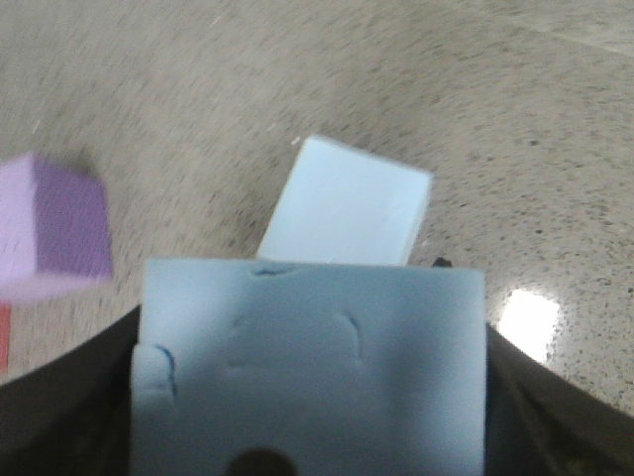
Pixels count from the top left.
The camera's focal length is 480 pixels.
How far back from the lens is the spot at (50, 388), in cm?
7.1 cm
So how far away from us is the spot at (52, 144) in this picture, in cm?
31.9 cm
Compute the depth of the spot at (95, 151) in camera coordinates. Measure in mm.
312 mm
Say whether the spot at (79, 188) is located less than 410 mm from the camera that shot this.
Yes
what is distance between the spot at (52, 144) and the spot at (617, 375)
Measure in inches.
13.7 in
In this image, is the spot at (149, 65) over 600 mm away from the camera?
No
